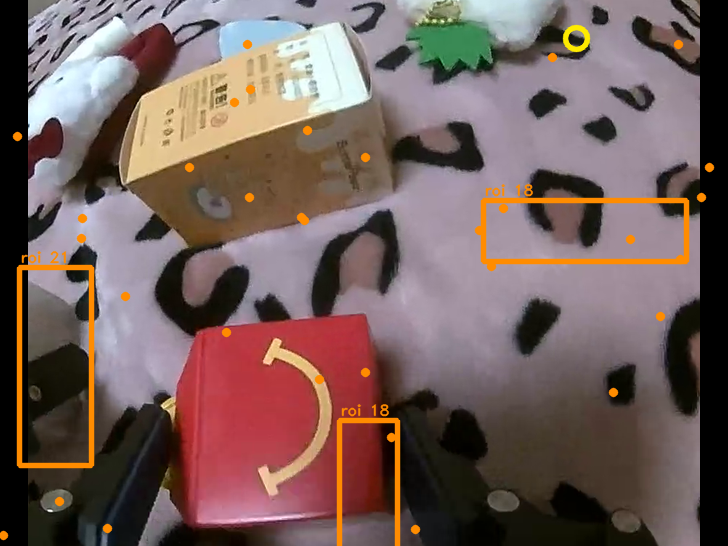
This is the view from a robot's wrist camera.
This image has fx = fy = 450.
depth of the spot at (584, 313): 12.1cm.
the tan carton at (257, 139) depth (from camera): 12.0cm.
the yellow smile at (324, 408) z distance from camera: 10.0cm.
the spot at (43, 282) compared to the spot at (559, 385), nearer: The spot at (559, 385).
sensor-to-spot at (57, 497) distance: 6.4cm.
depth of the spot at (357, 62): 12.5cm.
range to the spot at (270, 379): 10.3cm.
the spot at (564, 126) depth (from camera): 14.9cm.
